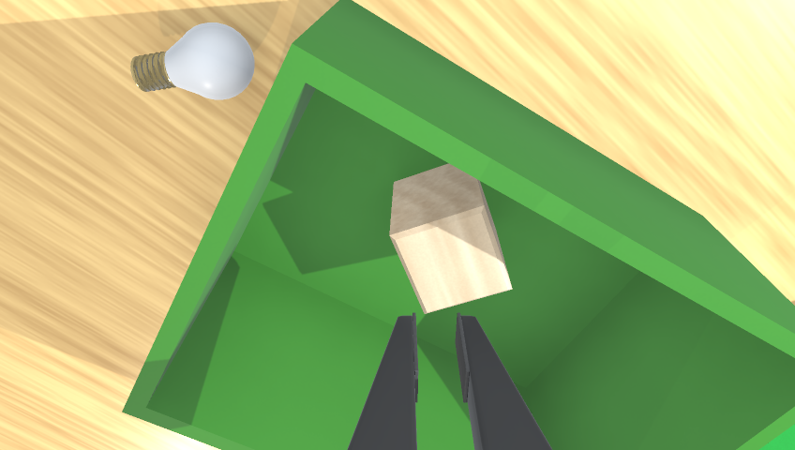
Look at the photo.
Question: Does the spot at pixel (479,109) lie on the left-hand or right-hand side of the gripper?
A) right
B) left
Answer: A

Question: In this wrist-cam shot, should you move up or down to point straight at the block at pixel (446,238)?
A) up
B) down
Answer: A

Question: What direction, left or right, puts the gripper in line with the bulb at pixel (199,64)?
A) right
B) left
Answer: B

